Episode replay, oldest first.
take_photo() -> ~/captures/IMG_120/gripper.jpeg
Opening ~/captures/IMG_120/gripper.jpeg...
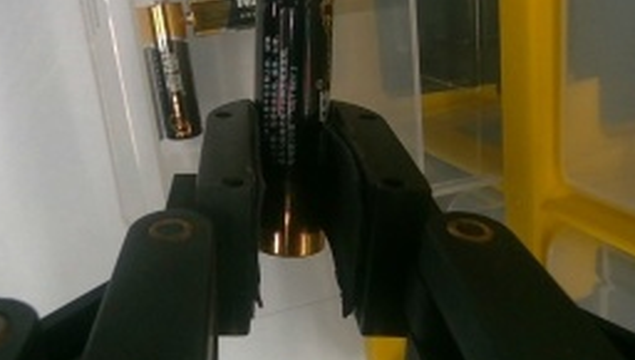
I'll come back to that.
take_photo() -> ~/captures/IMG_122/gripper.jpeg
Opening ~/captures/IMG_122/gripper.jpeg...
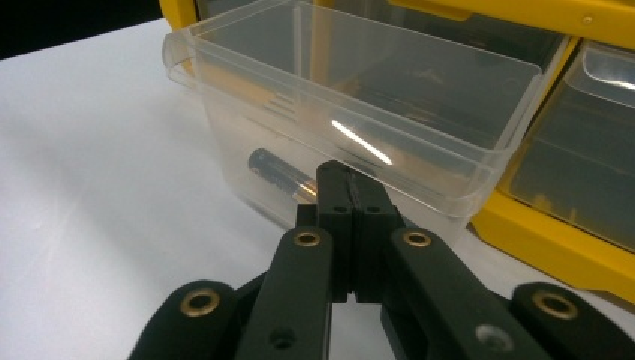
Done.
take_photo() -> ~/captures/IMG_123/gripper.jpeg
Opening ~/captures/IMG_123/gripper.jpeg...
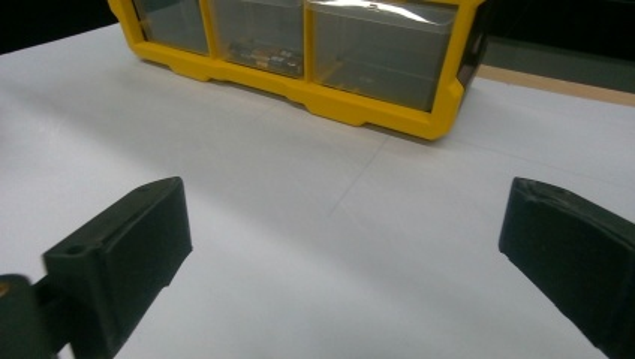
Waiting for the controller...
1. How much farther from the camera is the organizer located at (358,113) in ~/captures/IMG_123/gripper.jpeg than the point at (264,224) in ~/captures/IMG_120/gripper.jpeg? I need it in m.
0.175 m
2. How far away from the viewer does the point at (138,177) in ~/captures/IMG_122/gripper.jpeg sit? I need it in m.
0.207 m
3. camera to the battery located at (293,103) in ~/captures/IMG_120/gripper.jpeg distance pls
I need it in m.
0.104 m
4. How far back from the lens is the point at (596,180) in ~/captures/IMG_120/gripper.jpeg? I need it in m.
0.135 m
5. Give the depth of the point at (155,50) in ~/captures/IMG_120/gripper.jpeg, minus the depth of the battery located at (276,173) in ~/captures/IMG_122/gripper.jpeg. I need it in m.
0.049 m
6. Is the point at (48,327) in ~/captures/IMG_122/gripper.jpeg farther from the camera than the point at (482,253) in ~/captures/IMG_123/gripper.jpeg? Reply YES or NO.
NO
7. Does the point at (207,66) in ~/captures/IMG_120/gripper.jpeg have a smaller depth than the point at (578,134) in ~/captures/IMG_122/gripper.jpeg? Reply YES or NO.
NO
